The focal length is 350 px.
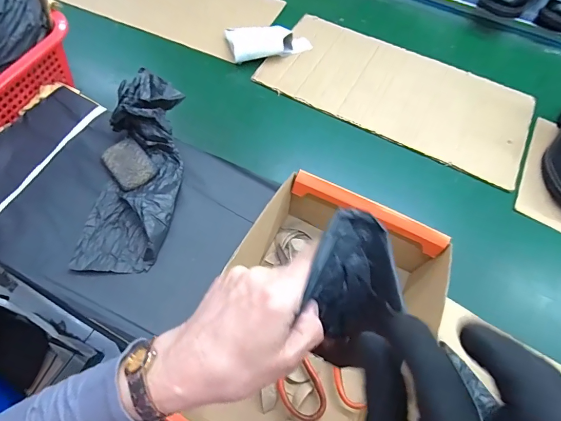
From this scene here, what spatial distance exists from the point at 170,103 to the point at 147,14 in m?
0.591

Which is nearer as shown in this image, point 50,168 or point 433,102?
point 50,168

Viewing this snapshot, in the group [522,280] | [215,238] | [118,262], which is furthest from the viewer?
[522,280]

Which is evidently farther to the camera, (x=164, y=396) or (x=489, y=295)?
(x=489, y=295)

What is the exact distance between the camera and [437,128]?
0.690 meters

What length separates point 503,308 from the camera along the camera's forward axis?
1.868ft

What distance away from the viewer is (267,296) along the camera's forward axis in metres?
0.208

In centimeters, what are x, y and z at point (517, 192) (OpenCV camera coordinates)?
(39.9, -3.1, 63.0)

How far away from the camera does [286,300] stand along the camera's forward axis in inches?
8.36

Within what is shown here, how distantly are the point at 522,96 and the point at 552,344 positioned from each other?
46.9 centimetres

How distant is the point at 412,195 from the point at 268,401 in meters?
0.433

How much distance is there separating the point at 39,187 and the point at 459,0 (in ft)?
3.298

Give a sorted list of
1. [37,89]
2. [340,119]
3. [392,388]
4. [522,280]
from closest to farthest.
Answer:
[392,388]
[37,89]
[522,280]
[340,119]

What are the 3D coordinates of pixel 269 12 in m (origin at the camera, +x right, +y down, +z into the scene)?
(-0.029, -0.465, 0.829)

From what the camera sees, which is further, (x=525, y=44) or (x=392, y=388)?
(x=525, y=44)

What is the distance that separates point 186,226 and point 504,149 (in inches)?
23.23

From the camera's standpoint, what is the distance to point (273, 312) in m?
0.207

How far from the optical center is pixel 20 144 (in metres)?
0.455

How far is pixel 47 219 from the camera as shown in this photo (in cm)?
40.6

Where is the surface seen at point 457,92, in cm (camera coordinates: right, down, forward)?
(34.6, -23.2, 72.5)

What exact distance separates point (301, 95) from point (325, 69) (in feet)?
0.321

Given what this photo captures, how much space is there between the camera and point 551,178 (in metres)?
0.645

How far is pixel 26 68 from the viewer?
45.4cm
